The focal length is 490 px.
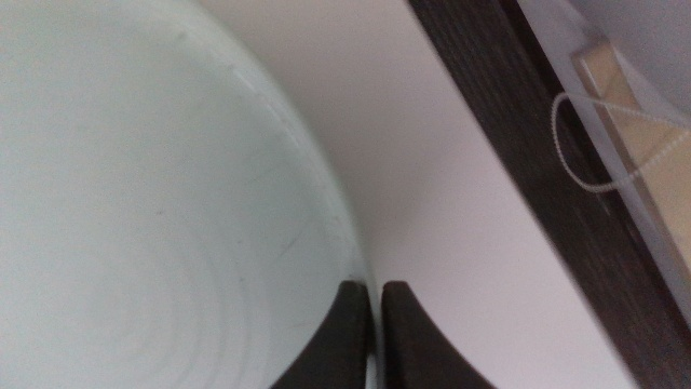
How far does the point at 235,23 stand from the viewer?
0.465 ft

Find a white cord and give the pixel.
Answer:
[588, 151]

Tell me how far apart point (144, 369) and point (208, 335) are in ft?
0.08

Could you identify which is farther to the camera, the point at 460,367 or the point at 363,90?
the point at 363,90

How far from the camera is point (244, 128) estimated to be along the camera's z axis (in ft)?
0.44

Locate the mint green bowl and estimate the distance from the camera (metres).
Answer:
[139, 216], 0.141 metres

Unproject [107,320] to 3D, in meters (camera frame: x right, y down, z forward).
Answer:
(-0.073, 0.039, 0.151)

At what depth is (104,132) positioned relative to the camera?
0.13m

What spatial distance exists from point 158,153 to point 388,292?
7.4 cm

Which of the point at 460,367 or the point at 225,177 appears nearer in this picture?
the point at 460,367

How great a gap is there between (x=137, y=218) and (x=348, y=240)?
62mm

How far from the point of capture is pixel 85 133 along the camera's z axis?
135 millimetres

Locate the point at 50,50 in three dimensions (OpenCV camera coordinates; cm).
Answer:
(-7.8, -3.8, 13.0)

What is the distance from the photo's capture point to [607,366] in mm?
160

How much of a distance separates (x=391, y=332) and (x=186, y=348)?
0.265 feet

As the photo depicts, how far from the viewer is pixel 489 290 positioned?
0.16 metres

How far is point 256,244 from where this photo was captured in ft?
0.47

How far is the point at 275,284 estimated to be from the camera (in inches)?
5.74
